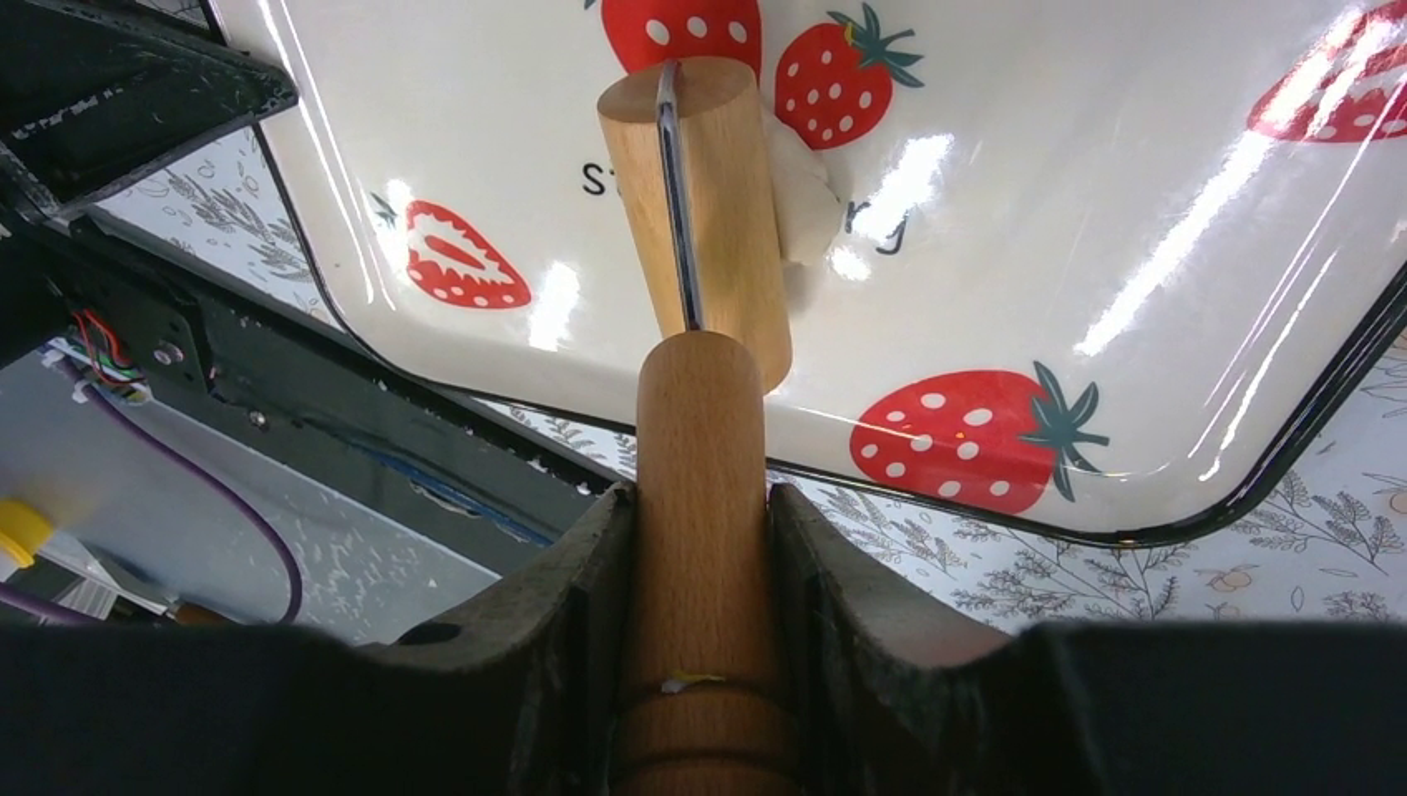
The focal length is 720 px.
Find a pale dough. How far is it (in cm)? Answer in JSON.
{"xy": [803, 198], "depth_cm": 21.5}
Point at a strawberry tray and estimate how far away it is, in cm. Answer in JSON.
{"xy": [1097, 307], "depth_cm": 21.3}
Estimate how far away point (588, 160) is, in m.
0.235
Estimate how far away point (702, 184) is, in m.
0.173
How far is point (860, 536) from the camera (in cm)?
31.9
